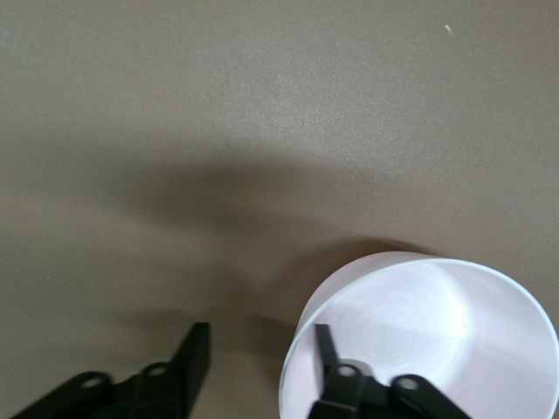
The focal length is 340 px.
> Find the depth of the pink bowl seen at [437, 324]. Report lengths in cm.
Roughly 17.4 centimetres.
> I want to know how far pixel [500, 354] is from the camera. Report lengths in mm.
157 millimetres or so.
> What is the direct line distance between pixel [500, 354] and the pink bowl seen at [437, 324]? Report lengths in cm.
My estimate is 2.9 centimetres.
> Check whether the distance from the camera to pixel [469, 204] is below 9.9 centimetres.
no
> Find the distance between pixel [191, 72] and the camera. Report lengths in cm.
15.0 centimetres.
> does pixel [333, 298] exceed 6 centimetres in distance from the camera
yes
